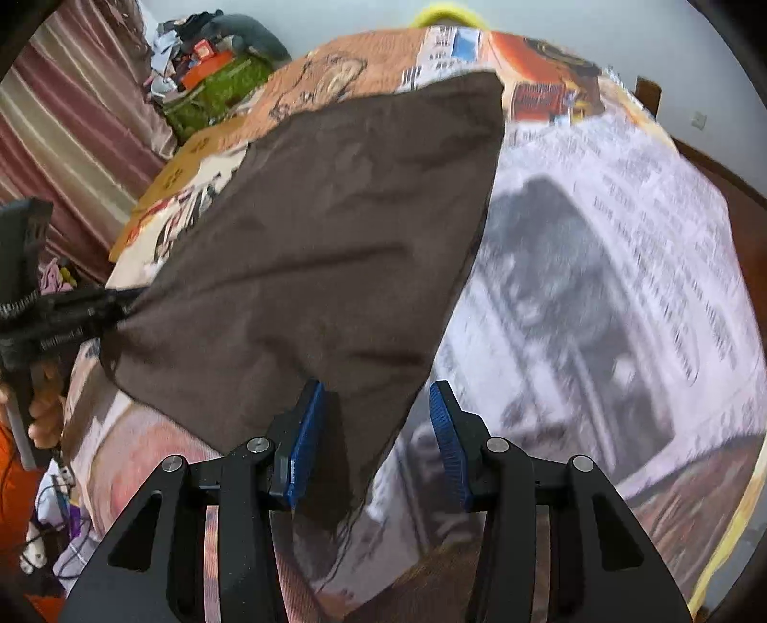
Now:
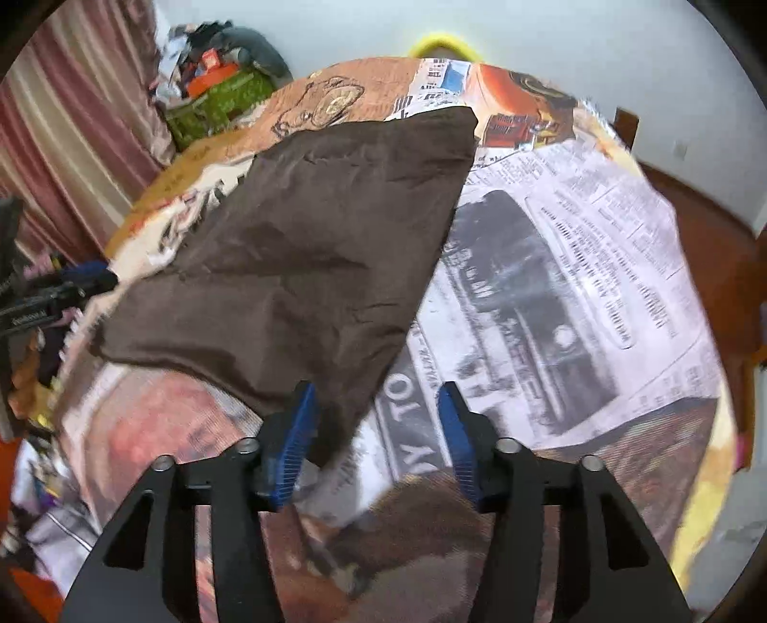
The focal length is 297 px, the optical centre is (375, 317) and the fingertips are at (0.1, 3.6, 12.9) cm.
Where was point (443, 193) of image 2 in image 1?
[470, 176]
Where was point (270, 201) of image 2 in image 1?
[267, 193]
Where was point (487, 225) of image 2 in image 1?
[530, 223]
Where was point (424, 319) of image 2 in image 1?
[460, 349]
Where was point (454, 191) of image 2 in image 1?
[484, 174]
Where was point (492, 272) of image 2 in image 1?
[540, 288]
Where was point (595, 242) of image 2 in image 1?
[658, 247]
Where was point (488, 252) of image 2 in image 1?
[534, 260]
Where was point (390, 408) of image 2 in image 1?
[419, 465]
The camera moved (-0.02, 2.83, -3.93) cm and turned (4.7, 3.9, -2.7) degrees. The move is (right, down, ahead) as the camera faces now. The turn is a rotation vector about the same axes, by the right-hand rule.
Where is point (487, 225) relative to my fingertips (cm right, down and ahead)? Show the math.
In image 1: (530, 223)
Lens distortion: significant, but it mostly cancels in the depth
With the camera's turn undone = (530, 223) rotated by (-4.7, -3.9, 2.7) degrees = (506, 258)
Disparity in y = 258 − 225 = 33 px
Pixels from centre = 258 − 317 = -59 px
Depth = (focal length × move down − pixels from centre × move ahead) / disparity = (297 × 2.83 − (-59) × (-3.93)) / 33 = (840.51 − 231.87) / 33 = 608.64 / 33 = 18.4 cm
Right of the camera ≈ 7.6 cm
Down from the camera ≈ -6.2 cm
Offset = (right, down, depth) − fingertips = (7.6, -6.2, 18.4) − (0.1, 3.6, 12.9) = (7.5, -9.8, 5.5) cm
Between the fingers? no
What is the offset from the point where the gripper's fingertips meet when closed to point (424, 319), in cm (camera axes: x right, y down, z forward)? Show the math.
In image 1: (460, 349)
Lens distortion: small
With the camera's turn undone = (460, 349) rotated by (-4.7, -3.9, 2.7) degrees = (437, 377)
Disparity in y = 377 − 319 = 58 px
Pixels from centre = 377 − 317 = 60 px
Depth = (focal length × move down − pixels from centre × move ahead) / disparity = (297 × 2.83 − 60 × (-3.93)) / 58 = (840.51 − (-235.8)) / 58 = 1076.31 / 58 = 18.6 cm
Right of the camera = (x − centre x) × depth / focal length = (424 − 375) × 18.6 / 297 = 3.1 cm
Down from the camera = (y − centre y) × depth / focal length = (319 − 317) × 18.6 / 297 = 0.1 cm
Offset = (right, down, depth) − fingertips = (3.1, 0.1, 18.6) − (0.1, 3.6, 12.9) = (3.0, -3.5, 5.7) cm
Between the fingers? no
